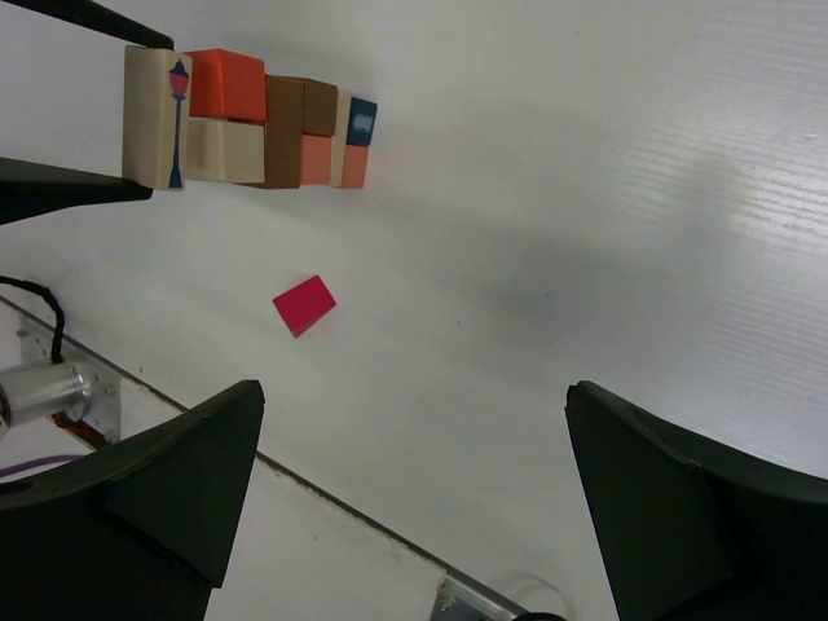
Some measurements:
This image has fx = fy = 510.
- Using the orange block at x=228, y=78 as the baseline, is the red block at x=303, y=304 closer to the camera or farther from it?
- farther
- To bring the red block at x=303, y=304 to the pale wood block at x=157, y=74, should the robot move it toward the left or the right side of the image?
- left
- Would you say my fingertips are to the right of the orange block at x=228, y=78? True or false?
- true
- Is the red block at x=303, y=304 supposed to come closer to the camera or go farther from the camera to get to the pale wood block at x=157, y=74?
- closer
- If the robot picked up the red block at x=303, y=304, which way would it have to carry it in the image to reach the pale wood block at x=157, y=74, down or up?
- up
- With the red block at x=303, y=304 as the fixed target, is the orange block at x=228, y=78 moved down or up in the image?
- down
